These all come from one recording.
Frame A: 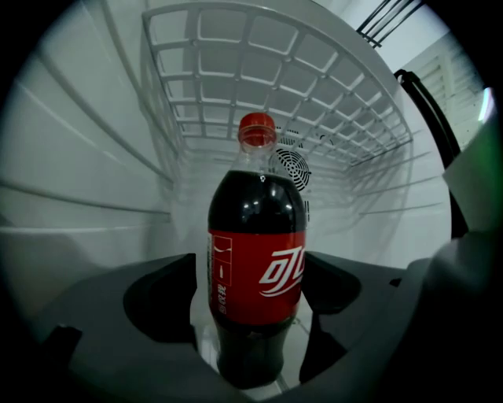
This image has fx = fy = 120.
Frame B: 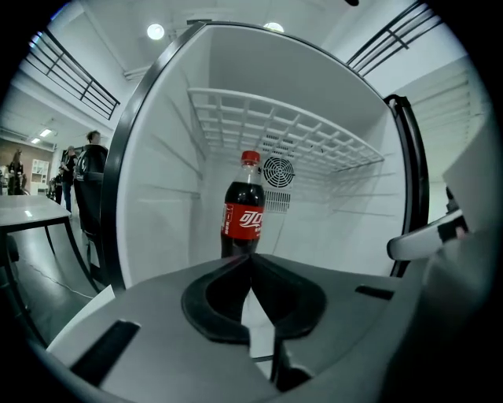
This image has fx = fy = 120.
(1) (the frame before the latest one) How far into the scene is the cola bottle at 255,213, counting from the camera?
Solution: 5.6 centimetres.
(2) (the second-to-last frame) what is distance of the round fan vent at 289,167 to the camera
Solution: 19.0 centimetres.
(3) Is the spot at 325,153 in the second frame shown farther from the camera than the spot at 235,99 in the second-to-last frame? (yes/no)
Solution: Yes.
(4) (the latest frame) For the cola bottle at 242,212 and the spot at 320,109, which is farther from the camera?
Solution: The spot at 320,109.
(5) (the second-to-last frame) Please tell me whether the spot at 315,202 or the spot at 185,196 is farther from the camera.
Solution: The spot at 315,202.
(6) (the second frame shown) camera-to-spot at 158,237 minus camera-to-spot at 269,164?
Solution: -18.4 centimetres.
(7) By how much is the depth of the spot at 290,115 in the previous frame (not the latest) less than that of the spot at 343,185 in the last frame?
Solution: 15.2 centimetres.
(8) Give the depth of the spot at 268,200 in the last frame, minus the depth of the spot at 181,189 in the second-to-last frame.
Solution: 13.8 centimetres.
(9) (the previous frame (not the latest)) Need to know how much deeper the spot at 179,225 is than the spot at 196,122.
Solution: 2.1 centimetres.
